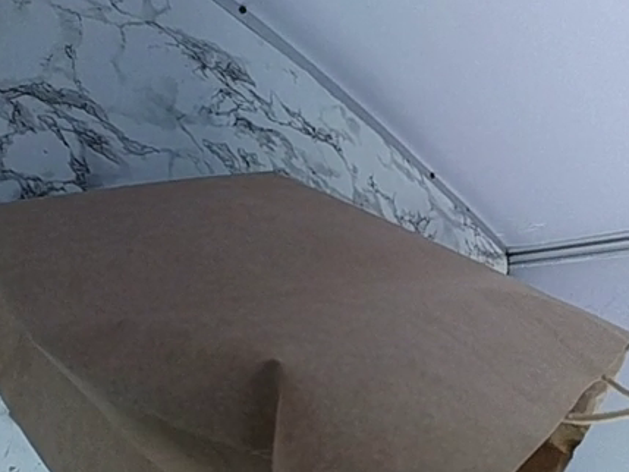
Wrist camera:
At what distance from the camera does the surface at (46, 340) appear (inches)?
6.3 in
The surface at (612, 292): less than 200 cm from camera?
yep
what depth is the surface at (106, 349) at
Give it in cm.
15.5 cm
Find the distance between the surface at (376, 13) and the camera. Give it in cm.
51.0 cm
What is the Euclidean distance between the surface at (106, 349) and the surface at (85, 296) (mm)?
44 mm
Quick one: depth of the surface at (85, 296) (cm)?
18.9 cm
